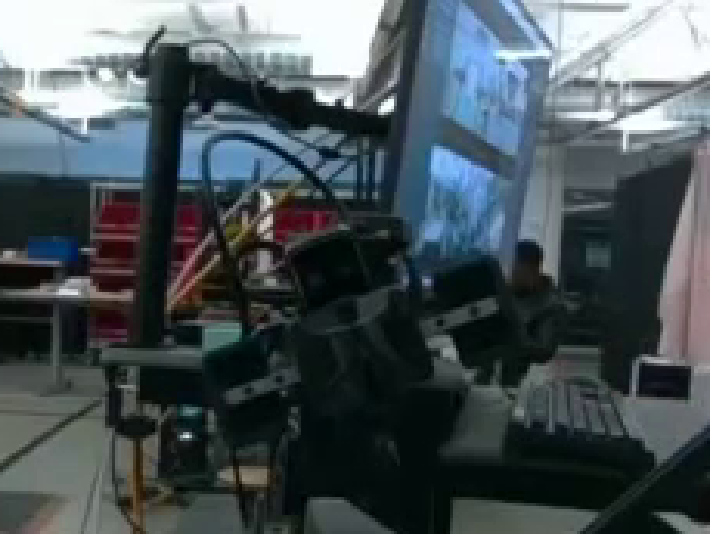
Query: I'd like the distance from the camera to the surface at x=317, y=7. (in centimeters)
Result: 468.4 centimeters
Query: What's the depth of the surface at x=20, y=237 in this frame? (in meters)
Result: 4.560 meters
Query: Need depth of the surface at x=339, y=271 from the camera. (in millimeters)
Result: 571 millimeters
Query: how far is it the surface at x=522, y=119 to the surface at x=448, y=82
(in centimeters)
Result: 40.3 centimeters
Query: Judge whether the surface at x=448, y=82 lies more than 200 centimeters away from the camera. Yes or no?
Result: no
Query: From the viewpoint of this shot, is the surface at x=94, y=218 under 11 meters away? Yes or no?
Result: yes
